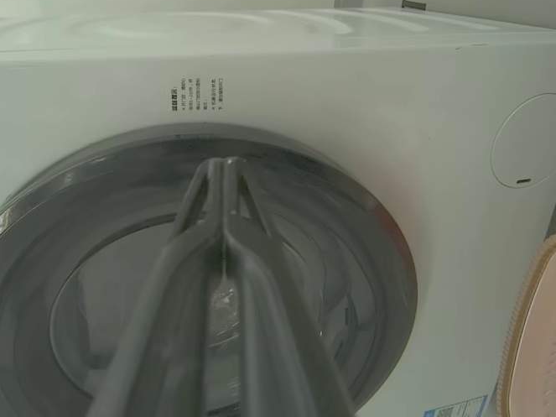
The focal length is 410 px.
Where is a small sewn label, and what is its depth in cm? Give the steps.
Location: (197, 93)
Endpoints: (169, 94), (225, 94)
Span in pixels = 225 - 169 = 56 px
True span ~ 5.0 cm
Distance = focal length * true span / span in pixels = 410 * 5.0 / 56 = 36.6 cm
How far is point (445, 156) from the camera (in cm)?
43.6
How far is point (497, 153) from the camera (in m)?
0.446
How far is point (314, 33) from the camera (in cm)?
47.2
